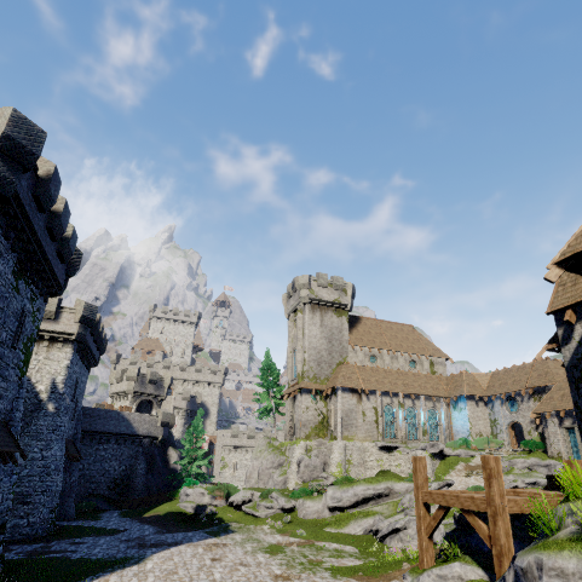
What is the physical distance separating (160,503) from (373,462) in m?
22.9

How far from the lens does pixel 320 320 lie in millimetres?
48431

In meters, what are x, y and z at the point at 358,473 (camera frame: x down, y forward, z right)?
(18.83, 38.31, 6.98)

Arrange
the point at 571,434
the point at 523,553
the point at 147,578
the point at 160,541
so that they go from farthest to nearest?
the point at 571,434 > the point at 160,541 > the point at 147,578 > the point at 523,553

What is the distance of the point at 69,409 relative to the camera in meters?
30.1

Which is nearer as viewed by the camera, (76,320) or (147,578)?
(147,578)

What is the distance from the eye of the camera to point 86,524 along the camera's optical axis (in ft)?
99.7

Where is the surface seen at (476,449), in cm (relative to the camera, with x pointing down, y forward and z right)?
(1778, 4166, 2063)

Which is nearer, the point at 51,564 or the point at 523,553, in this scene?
the point at 523,553

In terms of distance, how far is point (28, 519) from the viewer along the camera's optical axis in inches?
996

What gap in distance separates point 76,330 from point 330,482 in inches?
1040

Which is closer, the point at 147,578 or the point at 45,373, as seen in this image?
the point at 147,578

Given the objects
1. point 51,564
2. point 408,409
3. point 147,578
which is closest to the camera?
point 147,578

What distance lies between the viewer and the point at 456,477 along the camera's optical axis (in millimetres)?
35175

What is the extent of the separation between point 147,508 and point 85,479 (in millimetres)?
8561

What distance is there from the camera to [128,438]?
46.5 metres

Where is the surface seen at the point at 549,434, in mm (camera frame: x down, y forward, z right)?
(13041, 33617, 23260)

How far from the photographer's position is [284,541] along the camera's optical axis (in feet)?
76.5

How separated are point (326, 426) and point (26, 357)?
31.6 metres

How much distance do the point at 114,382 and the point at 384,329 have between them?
129 feet

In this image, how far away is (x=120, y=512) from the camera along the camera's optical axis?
37.1m

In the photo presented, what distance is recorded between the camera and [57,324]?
3108 cm

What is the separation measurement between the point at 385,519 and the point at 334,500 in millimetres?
5144
